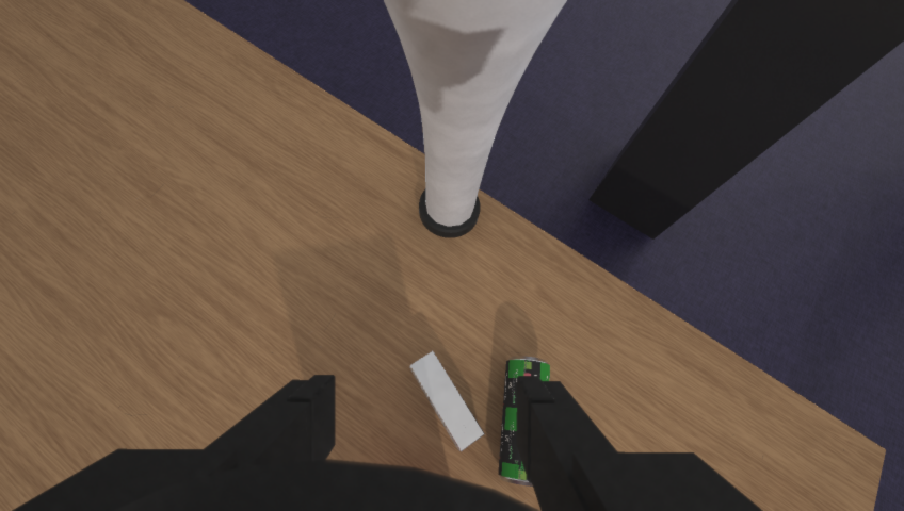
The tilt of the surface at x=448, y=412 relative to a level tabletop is 0 degrees.
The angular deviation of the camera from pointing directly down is 23 degrees.
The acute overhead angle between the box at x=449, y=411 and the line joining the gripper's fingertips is 57 degrees.
